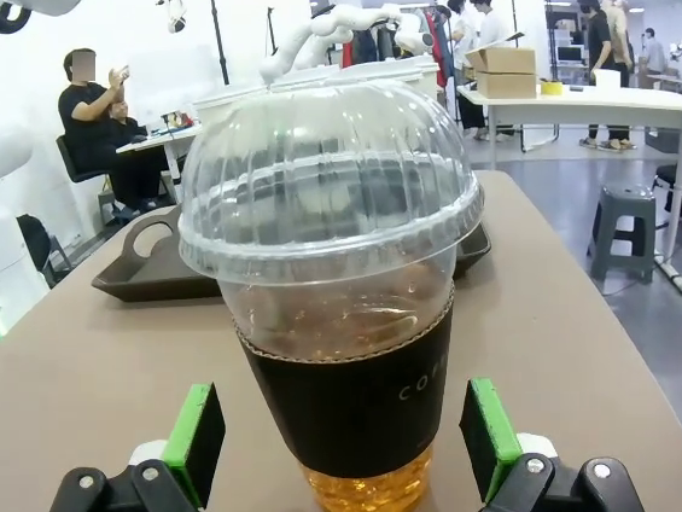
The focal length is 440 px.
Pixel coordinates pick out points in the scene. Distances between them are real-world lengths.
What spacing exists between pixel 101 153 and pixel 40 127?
0.695 meters

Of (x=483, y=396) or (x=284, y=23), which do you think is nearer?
(x=483, y=396)

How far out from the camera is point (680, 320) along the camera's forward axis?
4.696 feet

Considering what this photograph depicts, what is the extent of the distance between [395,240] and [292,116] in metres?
0.039

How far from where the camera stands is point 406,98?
10.7 cm

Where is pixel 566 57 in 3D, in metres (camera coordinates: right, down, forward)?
(2.826, -2.523, 4.611)

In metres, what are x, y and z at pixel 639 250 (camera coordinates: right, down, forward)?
(1.476, -0.036, 1.820)

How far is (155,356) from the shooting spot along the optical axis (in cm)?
31.8

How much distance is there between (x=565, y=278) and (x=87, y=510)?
1.169 feet

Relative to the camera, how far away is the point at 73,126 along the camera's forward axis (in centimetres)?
240.8

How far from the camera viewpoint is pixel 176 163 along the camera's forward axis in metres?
2.257

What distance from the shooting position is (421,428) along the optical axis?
0.143m

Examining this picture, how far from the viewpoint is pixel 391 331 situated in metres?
0.116

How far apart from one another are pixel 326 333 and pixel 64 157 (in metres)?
3.129

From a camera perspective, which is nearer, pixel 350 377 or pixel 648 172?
pixel 350 377

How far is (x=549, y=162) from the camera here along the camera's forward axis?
3.571 meters

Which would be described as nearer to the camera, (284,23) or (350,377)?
(350,377)

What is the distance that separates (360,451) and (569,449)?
127 mm

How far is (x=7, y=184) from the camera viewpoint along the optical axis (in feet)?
7.695

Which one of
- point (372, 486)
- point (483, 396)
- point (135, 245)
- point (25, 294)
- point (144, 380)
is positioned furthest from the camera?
point (25, 294)

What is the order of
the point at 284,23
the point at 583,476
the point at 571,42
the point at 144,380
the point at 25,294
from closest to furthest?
the point at 583,476
the point at 144,380
the point at 25,294
the point at 284,23
the point at 571,42

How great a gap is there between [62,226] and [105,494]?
3.549 m

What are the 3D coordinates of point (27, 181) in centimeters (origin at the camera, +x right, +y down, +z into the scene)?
(-224.4, -54.4, 253.3)
